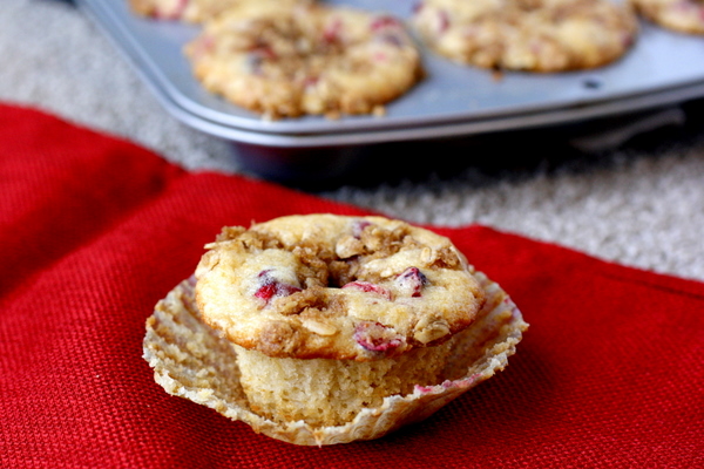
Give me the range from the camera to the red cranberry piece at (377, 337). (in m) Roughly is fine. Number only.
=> 0.30
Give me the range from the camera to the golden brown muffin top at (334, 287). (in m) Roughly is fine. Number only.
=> 0.32
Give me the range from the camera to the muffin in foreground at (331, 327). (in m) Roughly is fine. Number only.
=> 0.30
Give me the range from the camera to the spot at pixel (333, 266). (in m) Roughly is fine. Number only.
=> 0.33
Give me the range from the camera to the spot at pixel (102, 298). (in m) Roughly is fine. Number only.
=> 0.36
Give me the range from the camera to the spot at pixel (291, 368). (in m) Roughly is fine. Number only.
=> 0.31
